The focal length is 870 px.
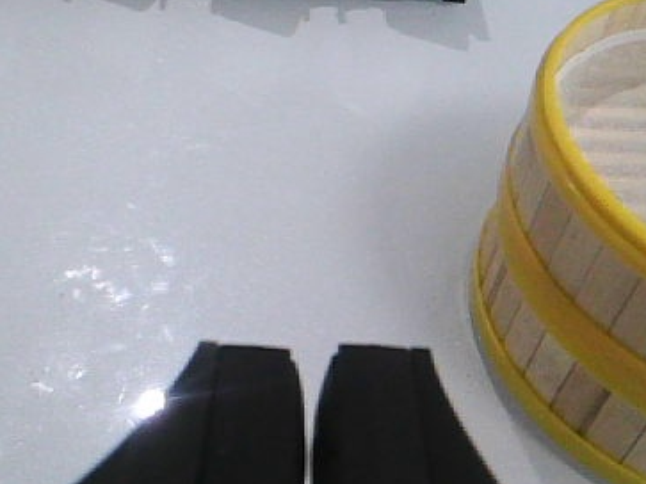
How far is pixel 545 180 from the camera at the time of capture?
0.35 metres

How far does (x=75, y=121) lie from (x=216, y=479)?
441 millimetres

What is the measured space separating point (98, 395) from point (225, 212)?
0.12 m

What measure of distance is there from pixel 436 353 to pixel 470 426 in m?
0.04

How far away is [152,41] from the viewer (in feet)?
1.82

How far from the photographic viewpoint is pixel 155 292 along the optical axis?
0.43 meters

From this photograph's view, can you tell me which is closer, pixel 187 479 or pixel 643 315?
pixel 187 479

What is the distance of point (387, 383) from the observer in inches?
4.20

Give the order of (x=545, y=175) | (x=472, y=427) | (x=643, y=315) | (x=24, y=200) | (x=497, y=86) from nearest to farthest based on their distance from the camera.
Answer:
(x=643, y=315) → (x=545, y=175) → (x=472, y=427) → (x=24, y=200) → (x=497, y=86)

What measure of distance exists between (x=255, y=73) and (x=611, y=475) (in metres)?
0.31

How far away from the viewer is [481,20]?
0.61 m

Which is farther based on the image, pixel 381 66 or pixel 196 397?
pixel 381 66

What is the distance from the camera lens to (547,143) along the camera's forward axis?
1.135 feet

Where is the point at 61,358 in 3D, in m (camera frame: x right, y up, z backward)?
(-0.118, -0.053, -0.397)

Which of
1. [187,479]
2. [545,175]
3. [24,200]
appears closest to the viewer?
[187,479]

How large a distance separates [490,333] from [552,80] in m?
0.12

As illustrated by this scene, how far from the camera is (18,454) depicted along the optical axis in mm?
365

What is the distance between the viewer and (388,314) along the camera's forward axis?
17.11 inches

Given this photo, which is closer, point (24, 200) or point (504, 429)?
point (504, 429)

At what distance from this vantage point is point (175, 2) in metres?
0.59

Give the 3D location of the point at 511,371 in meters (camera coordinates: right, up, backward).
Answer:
(0.086, -0.059, -0.401)

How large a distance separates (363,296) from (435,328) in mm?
39

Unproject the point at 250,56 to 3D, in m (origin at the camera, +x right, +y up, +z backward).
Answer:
(-0.047, 0.120, -0.558)
